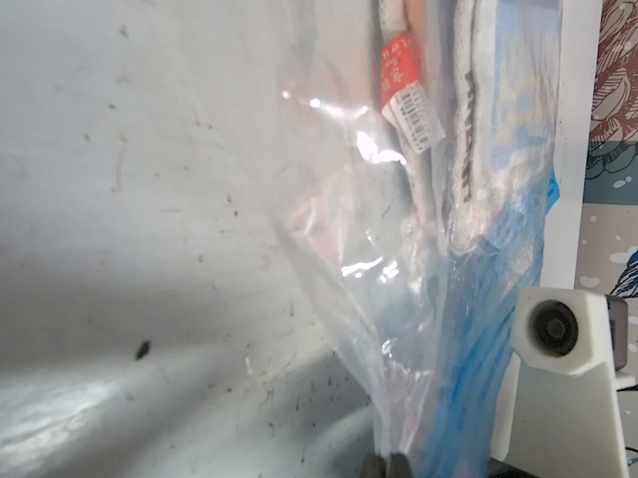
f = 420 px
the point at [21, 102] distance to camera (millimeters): 72
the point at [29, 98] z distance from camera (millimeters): 73
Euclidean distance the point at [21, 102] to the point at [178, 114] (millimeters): 25
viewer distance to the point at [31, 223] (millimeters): 76
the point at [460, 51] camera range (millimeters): 151
